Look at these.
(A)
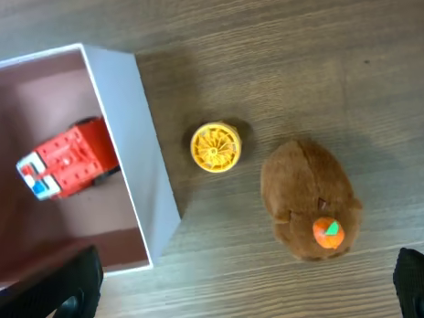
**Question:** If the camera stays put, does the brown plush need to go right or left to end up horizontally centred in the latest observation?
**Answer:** Left.

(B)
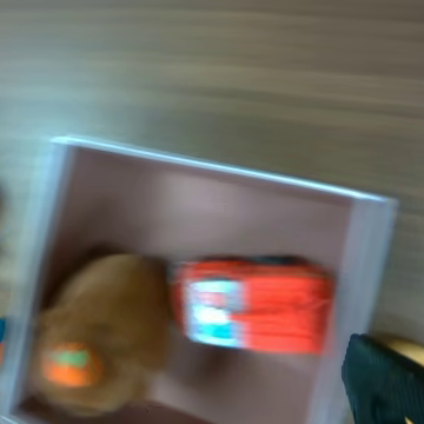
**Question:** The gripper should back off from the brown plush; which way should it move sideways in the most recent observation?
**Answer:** Right.

